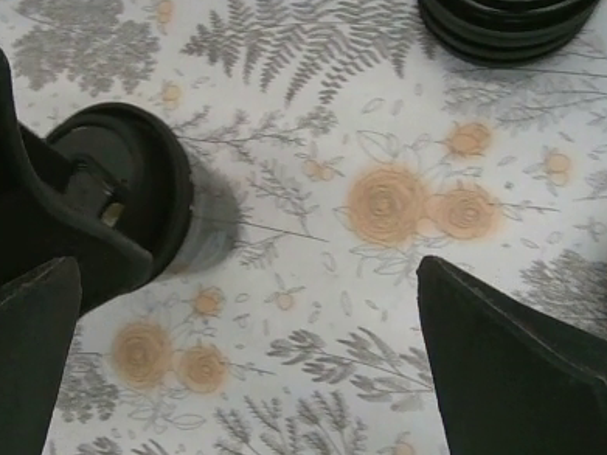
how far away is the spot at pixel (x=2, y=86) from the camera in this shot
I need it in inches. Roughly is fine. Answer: About 4 in.
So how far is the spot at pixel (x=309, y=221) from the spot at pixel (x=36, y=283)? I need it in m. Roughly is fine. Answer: They're about 0.24 m apart.
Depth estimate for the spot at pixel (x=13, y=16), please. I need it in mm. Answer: It's roughly 422 mm from the lens.
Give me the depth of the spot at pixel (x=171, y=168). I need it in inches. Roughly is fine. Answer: That's 11 in.
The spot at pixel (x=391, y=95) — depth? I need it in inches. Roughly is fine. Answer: Somewhere near 14 in.
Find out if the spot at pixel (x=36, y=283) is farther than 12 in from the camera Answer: No.
